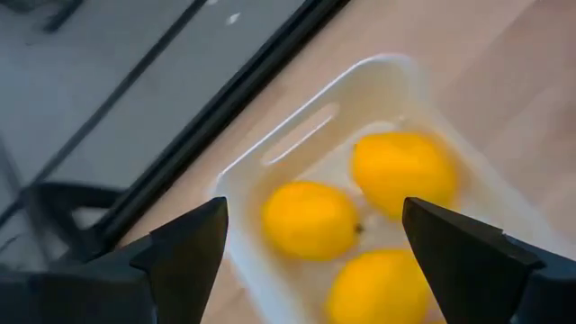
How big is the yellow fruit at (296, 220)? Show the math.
True size ≈ 5.9 cm
Endpoints: (263, 220), (357, 220)
Size in the image = 357 - 263 = 94 px
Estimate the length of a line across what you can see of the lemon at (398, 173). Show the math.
True size ≈ 5.5 cm
Endpoints: (356, 184), (452, 161)
Size in the image = sqrt((452 - 356)^2 + (184 - 161)^2) = 99 px
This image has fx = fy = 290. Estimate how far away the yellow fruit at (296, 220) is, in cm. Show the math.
Distance from the camera = focal length * true size / size in the image = 290 * 5.9 / 94 = 18.2 cm
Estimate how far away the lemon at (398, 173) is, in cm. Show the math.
Distance from the camera = focal length * true size / size in the image = 290 * 5.5 / 99 = 16.1 cm
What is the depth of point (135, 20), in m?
1.48
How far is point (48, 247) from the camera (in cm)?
25.5
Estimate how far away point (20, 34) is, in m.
1.77
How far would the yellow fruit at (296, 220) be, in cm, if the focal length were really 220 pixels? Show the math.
Distance from the camera = focal length * true size / size in the image = 220 * 5.9 / 94 = 13.8 cm
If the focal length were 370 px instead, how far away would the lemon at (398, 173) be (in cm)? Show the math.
Distance from the camera = focal length * true size / size in the image = 370 * 5.5 / 99 = 20.6 cm
